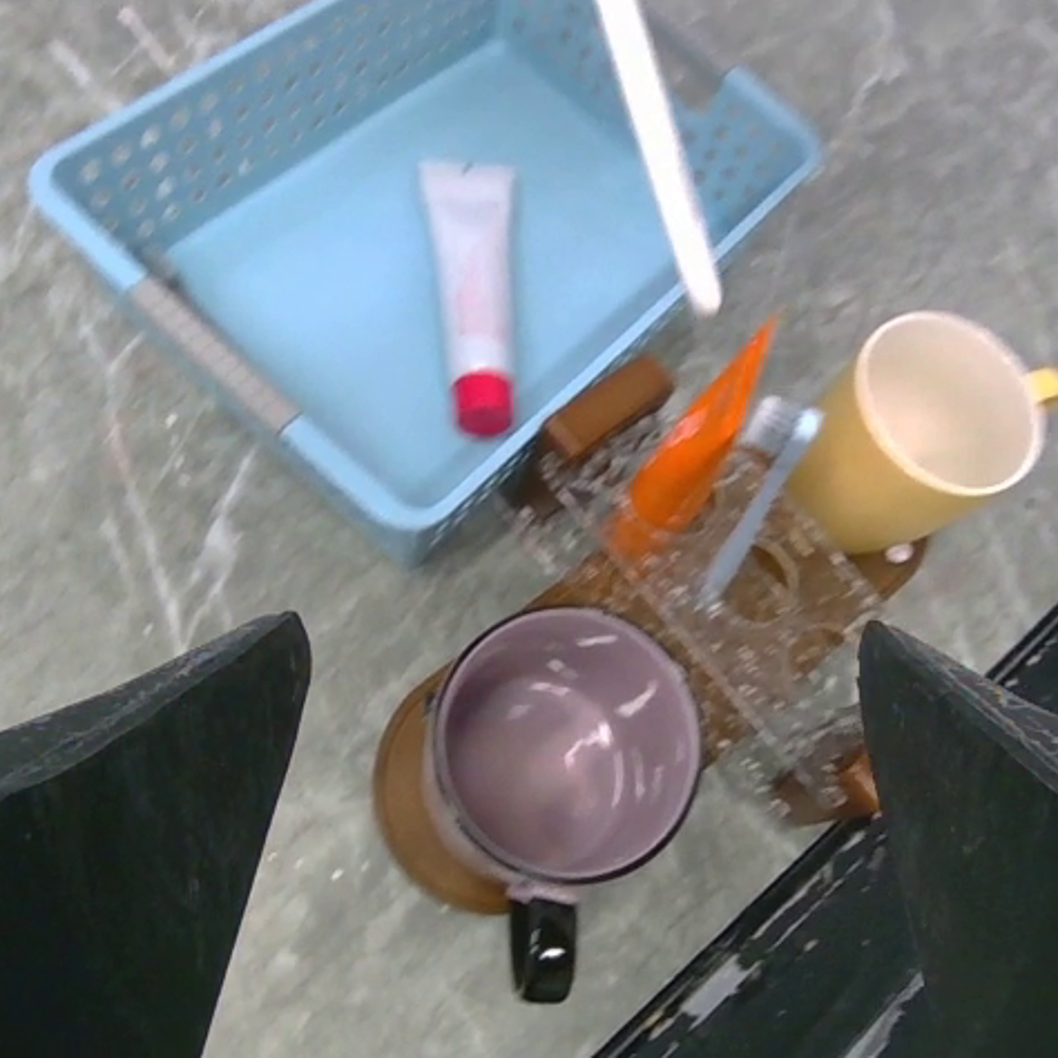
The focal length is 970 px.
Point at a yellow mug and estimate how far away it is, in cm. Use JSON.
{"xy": [931, 434], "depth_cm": 42.4}
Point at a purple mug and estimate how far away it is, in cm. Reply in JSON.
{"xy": [563, 713], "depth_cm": 38.8}
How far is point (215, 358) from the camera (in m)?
0.354
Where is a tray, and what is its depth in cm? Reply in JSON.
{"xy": [228, 197], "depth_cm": 46.2}
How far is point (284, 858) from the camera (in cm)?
37.5
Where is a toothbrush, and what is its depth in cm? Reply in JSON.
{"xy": [782, 431], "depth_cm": 26.1}
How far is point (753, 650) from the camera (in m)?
0.368
